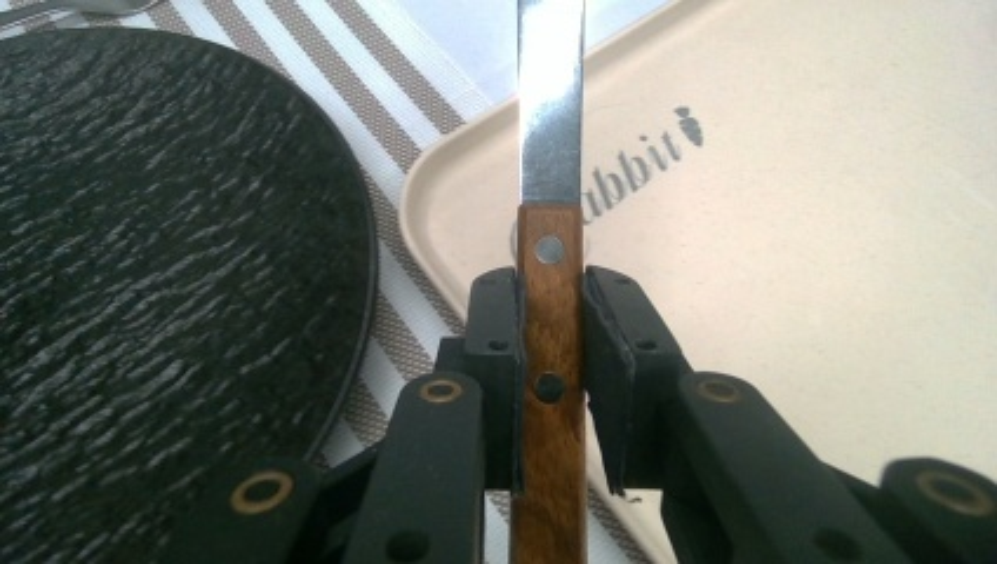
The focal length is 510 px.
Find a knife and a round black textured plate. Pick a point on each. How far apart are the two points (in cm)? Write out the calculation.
Knife: pixel (549, 504), depth ≈ 8.8 cm
Round black textured plate: pixel (189, 262), depth ≈ 17.4 cm
Gap across the image ≈ 12.3 cm
Depth gap = 17.4 - 8.8 = 8.6 cm
Straight-line distance = √(gap across the image² + depth gap²) = √(12.3² + 8.6²) = 15.0 cm
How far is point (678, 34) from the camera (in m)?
0.230
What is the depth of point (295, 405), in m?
0.150
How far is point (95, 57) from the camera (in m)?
0.191
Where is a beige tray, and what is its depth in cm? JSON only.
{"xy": [805, 240], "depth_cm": 19.6}
